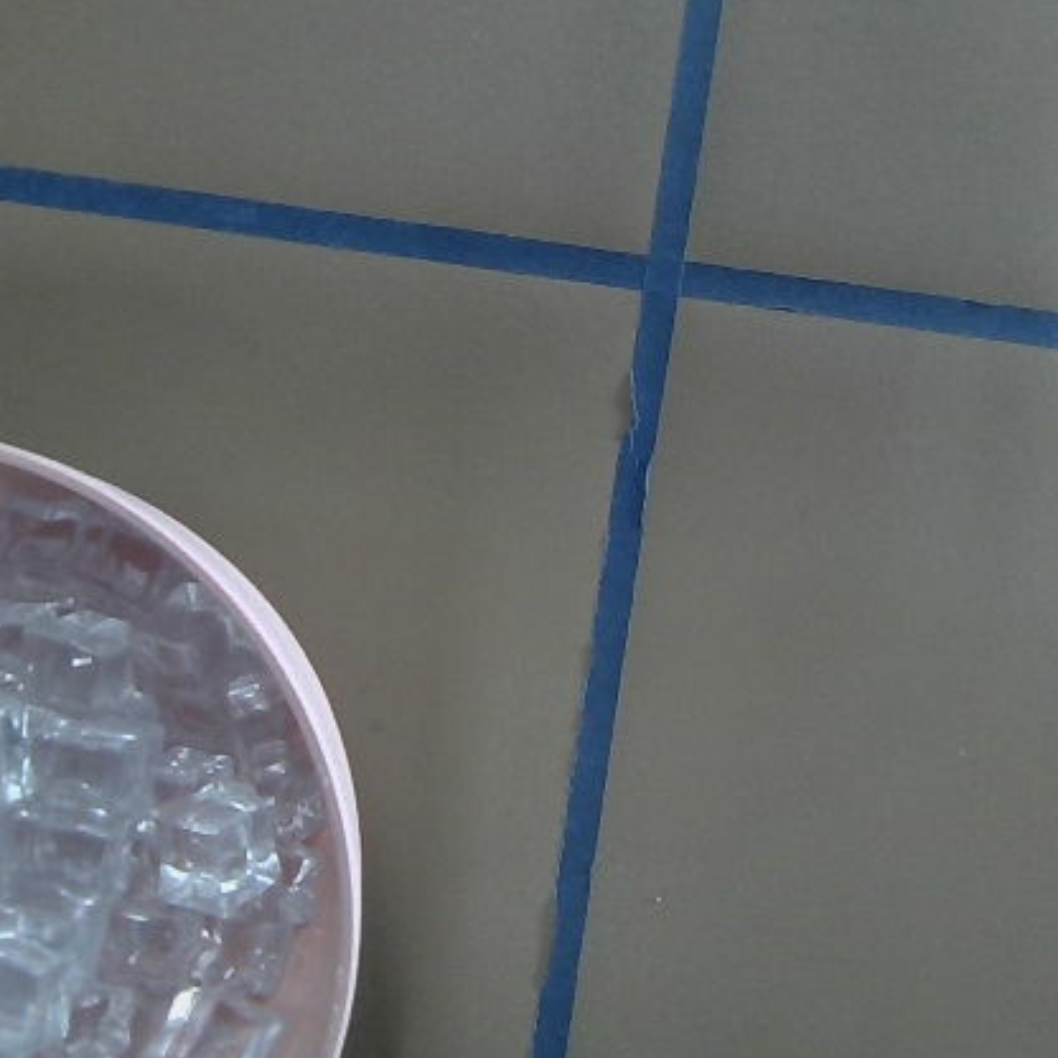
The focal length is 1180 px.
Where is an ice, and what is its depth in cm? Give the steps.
Pixel: (214, 832)
Opposite edges: (213, 785), (220, 917)
Span in the image = √((220 − 213)² + (917 − 785)²) = 132 px
Actual span ≈ 3.3 cm
Distance from the camera = focal length × actual span ÷ span in the image = 1180 × 3.3 ÷ 132 = 29.5 cm
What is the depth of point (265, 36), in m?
0.333
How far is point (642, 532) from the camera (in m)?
0.334
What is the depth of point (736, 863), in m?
0.335
